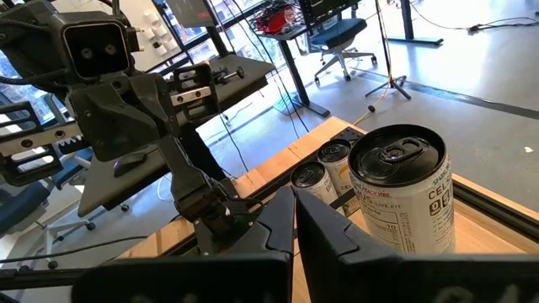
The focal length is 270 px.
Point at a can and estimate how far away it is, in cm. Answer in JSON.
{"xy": [399, 161], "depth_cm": 15.6}
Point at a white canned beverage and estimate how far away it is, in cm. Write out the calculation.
Pixel: (312, 180)
Opposite edges: (295, 169), (334, 189)
Apparent size = sqrt((334 - 295)**2 + (189 - 169)**2) = 44 px
True size ~ 6.5 cm
Distance from the camera = focal length * true size / apparent size = 270 * 6.5 / 44 = 39.9 cm
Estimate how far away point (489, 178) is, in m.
1.369
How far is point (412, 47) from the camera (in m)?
2.822
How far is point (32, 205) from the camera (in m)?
2.409
